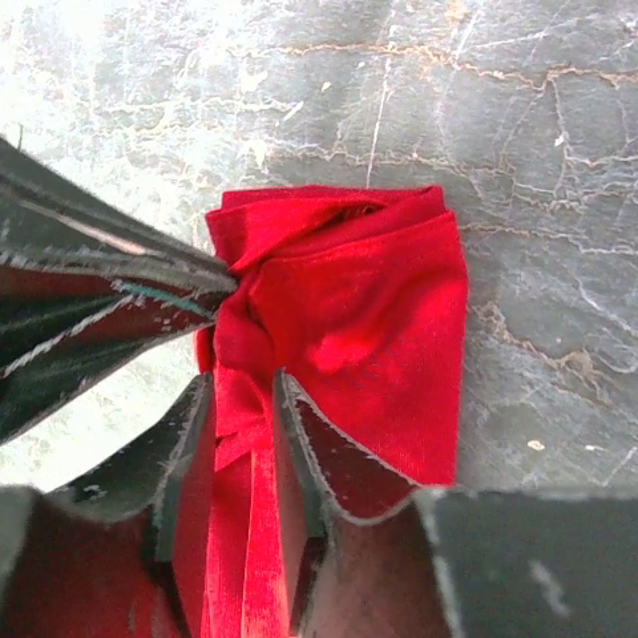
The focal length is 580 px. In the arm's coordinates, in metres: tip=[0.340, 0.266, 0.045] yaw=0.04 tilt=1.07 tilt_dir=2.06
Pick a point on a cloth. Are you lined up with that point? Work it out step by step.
Cloth: at (340, 313)
Where the gripper would land if it went straight down: (259, 383)
Error right in the picture ~ 0.018 m
Error up in the picture ~ 0.018 m
Picture right, in the arm's axes = (cos(yaw), sin(yaw)) = (cos(0.04), sin(0.04)) = (0.999, 0.040)
Picture up, in the arm's axes = (-sin(yaw), cos(yaw)) = (-0.040, 0.999)
Move = error right * picture right + error up * picture up = 0.018 * (0.999, 0.040) + 0.018 * (-0.040, 0.999) = (0.017, 0.019) m
Goal = tip + move = (0.340, 0.266) + (0.017, 0.019) = (0.357, 0.285) m
Distance to move = sqrt(0.017**2 + 0.019**2) = 0.025 m
Lined up (within 0.02 m)? 0.025 >= 0.02, so no
